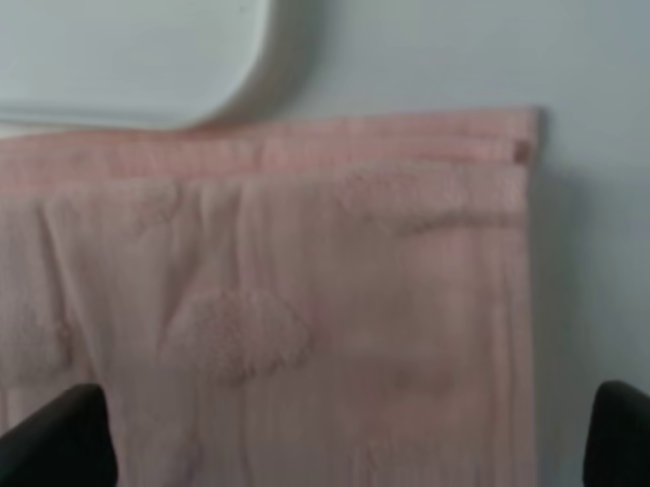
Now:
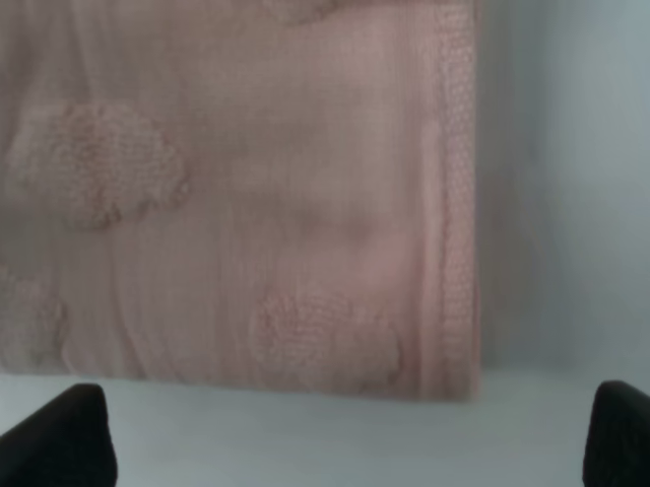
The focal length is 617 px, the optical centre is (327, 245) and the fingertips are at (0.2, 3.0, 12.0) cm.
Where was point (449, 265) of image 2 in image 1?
[516, 412]
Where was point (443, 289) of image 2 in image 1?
[511, 432]
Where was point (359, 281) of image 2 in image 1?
[444, 425]
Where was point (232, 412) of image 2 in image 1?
out of view
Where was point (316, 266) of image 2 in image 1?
[410, 412]
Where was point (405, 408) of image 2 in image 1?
out of view
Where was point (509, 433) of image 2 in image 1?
out of view
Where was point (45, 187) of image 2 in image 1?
[196, 350]
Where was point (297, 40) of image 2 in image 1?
[399, 248]
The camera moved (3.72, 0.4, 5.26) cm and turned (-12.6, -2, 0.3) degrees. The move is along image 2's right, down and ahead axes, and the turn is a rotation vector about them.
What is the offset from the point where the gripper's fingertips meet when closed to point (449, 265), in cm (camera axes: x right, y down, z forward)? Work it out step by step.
Match in image 1: (516, 412)
Lens distortion: small
With the camera's turn undone = (516, 412) rotated by (12.6, 2, -0.3) degrees = (534, 272)
Shift in x = 534 - 449 = 85 px
Pixels from centre = 534 - 327 = 207 px
Depth = (focal length * move right - pixels from centre * move ahead) / shift = (617 * 3.72 - 207 * 5.26) / 85 = (2295.24 - 1088.82) / 85 = 1206.42 / 85 = 14.2 cm
Right of the camera = (x - centre x) * depth / focal length = (449 - 327) * 14.2 / 617 = 2.8 cm
Down from the camera = (y - centre y) * depth / focal length = (265 - 245) * 14.2 / 617 = 0.5 cm
Offset = (right, down, depth) - fingertips = (2.8, 0.5, 14.2) - (0.2, 3.0, 12.0) = (2.6, -2.5, 2.2) cm
Is that point where the fingertips would close? no
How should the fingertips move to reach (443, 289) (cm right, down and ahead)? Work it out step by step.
Match in image 1: (511, 432)
Lens distortion: small
With the camera's turn undone = (511, 432) rotated by (12.6, 2, -0.3) degrees = (527, 291)
Shift in x = 527 - 443 = 84 px
Pixels from centre = 527 - 327 = 200 px
Depth = (focal length * move right - pixels from centre * move ahead) / shift = (617 * 3.72 - 200 * 5.26) / 84 = (2295.24 - 1052) / 84 = 1243.24 / 84 = 14.8 cm
Right of the camera = (x - centre x) * depth / focal length = (443 - 327) * 14.8 / 617 = 2.8 cm
Down from the camera = (y - centre y) * depth / focal length = (289 - 245) * 14.8 / 617 = 1.1 cm
Offset = (right, down, depth) - fingertips = (2.8, 1.1, 14.8) - (0.2, 3.0, 12.0) = (2.6, -1.9, 2.8) cm
Is that point where the fingertips would close? no
